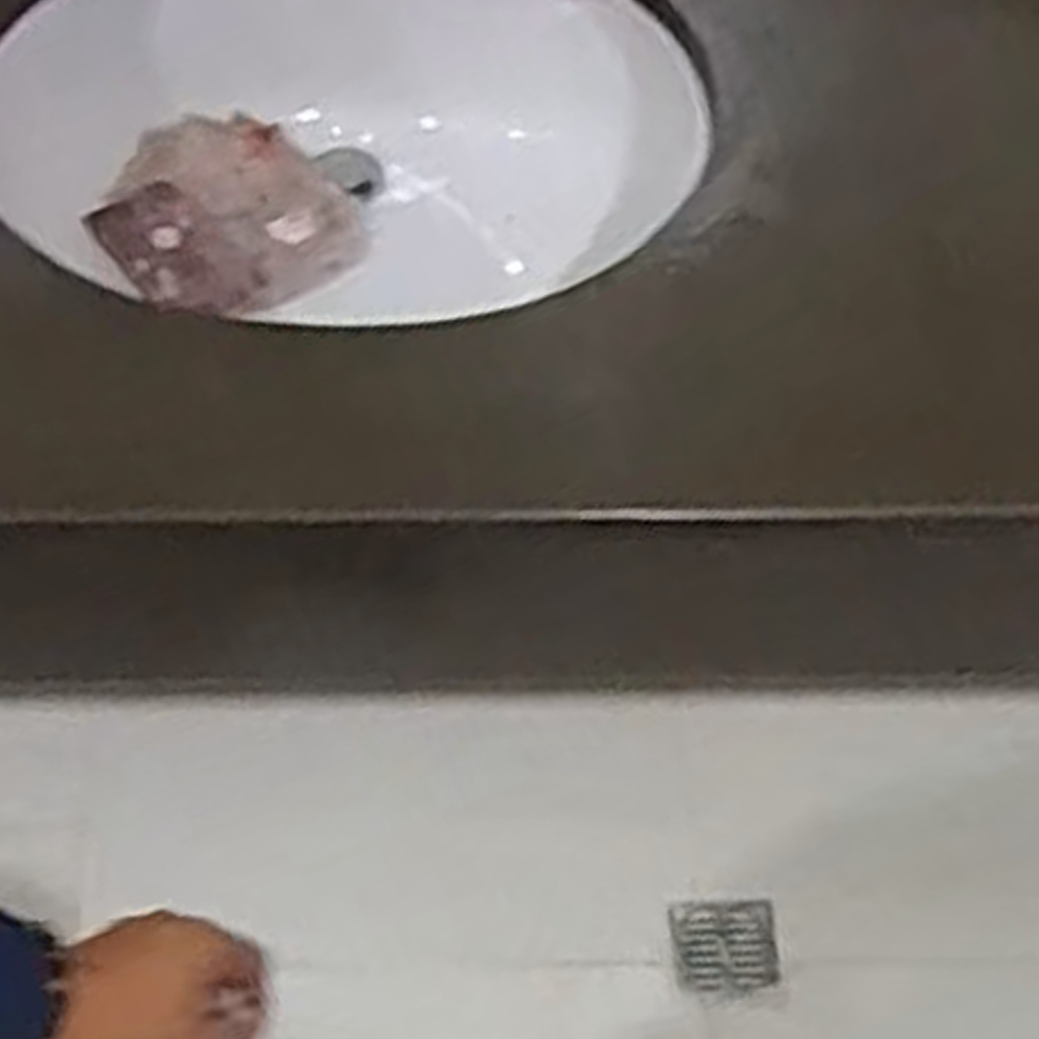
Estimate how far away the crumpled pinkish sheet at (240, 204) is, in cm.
114.4
